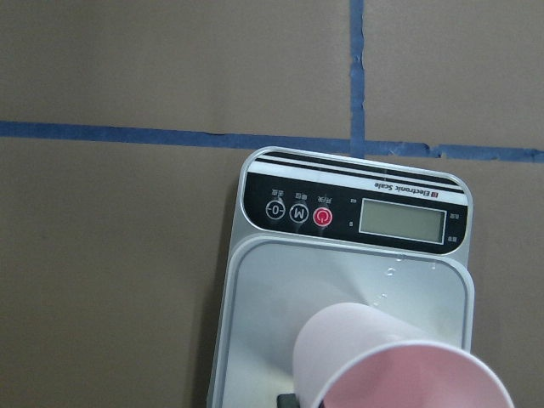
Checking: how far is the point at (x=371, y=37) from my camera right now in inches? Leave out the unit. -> 10.6
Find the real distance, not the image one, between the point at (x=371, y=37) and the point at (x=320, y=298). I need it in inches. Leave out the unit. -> 7.0
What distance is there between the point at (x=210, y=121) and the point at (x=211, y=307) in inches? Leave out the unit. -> 4.7
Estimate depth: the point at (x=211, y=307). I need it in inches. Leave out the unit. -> 9.9
